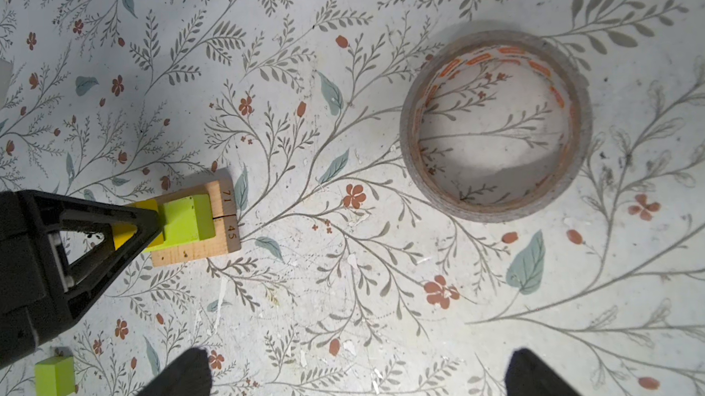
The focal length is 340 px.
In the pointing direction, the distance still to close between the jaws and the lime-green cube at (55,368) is 14 cm.
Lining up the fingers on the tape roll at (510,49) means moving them 8 cm right and 6 cm up.
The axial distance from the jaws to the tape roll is 12 cm.
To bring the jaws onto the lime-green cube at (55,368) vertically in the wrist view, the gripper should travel 19 cm down.
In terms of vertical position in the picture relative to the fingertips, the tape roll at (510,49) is further up.
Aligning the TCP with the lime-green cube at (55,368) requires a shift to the left.
